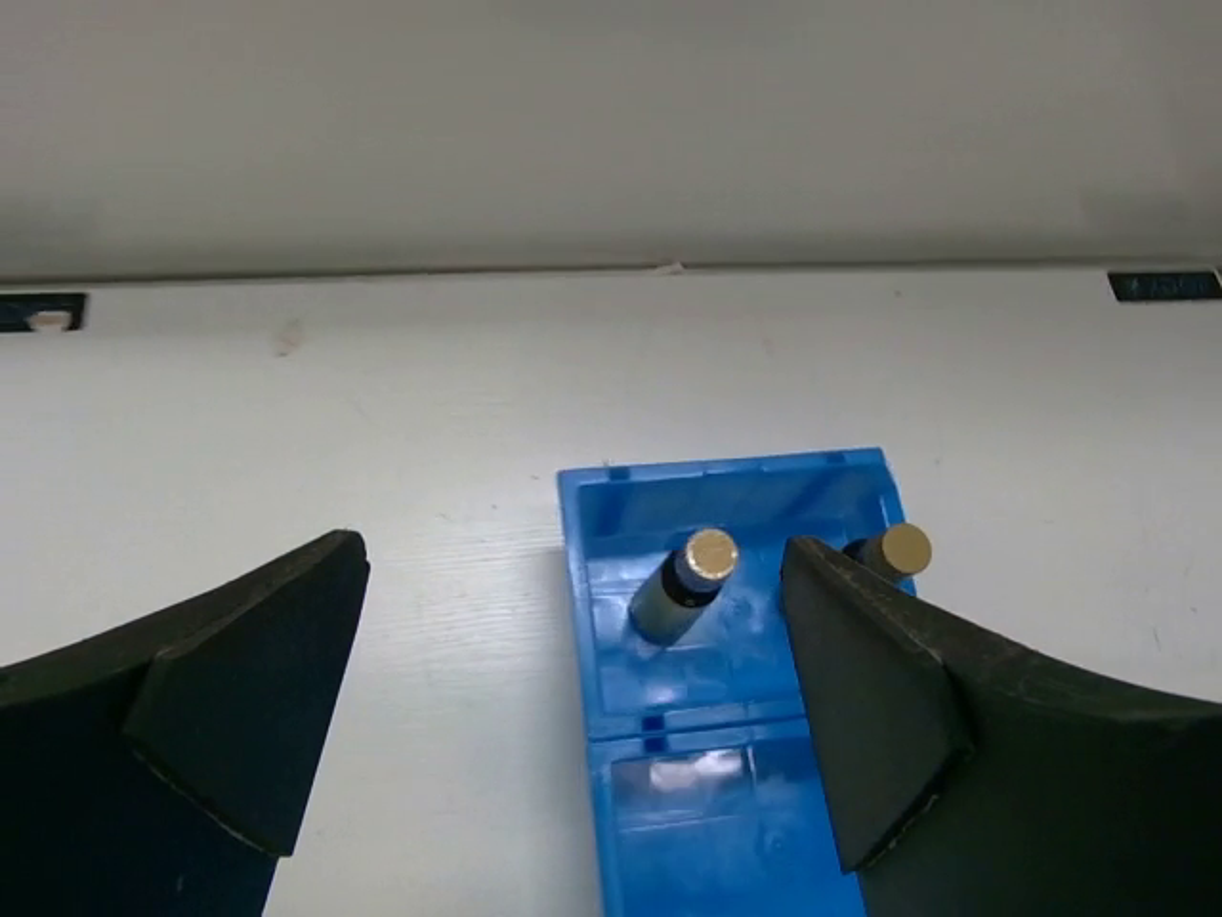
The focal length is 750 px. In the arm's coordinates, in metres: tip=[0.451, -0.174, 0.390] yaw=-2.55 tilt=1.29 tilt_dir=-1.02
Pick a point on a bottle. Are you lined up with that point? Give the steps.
Bottle: pixel (676, 593)
Where the gripper would land if lowered vertically: (521, 711)
Gap right in the image ~ 0.081 m
Gap up in the image ~ 0.055 m
Image right, in the arm's axes = (cos(yaw), sin(yaw)) = (cos(-2.55), sin(-2.55)) = (-0.830, -0.558)
Image up, in the arm's axes = (-sin(yaw), cos(yaw)) = (0.558, -0.830)
Move = gap right * image right + gap up * image up = 0.081 * (-0.830, -0.558) + 0.055 * (0.558, -0.830) = (-0.037, -0.091) m
Goal = tip + move = (0.451, -0.174) + (-0.037, -0.091) = (0.414, -0.265) m
Distance to move = sqrt((-0.037)**2 + (-0.091)**2) = 0.098 m
Lined up (within 0.02 m)? 0.098 >= 0.02, so no
